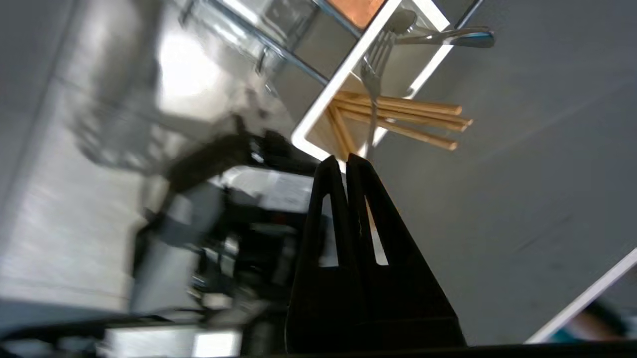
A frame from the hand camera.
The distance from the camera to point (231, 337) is 44.5 centimeters.
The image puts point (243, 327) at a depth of 45.5 centimeters.
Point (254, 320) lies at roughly 46.8 centimeters from the camera.
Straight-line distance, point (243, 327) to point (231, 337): 1.9 centimeters.
